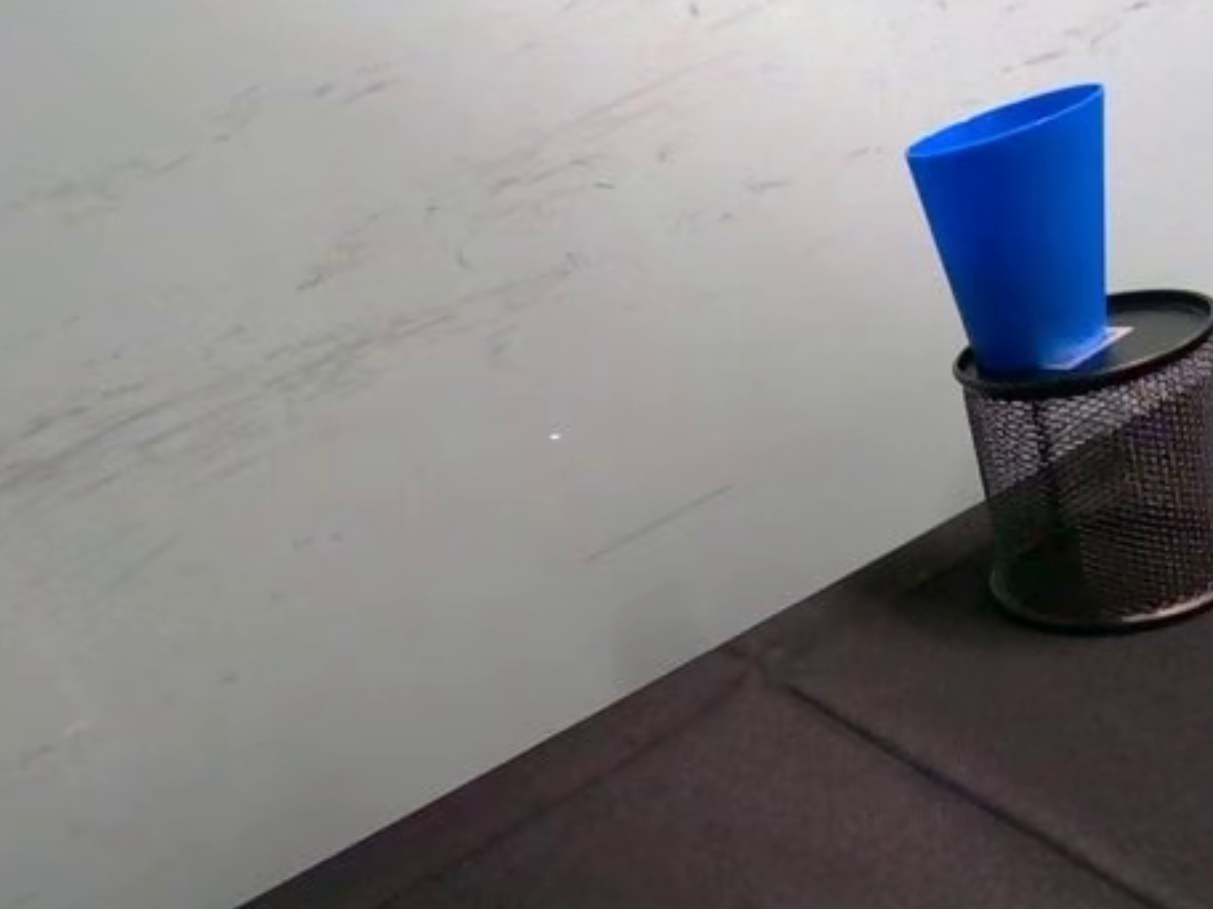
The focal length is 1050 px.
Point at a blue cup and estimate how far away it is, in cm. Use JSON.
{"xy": [1014, 176], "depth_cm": 33.5}
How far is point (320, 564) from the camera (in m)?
0.68
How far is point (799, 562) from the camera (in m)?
0.79
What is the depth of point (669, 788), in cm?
39.4
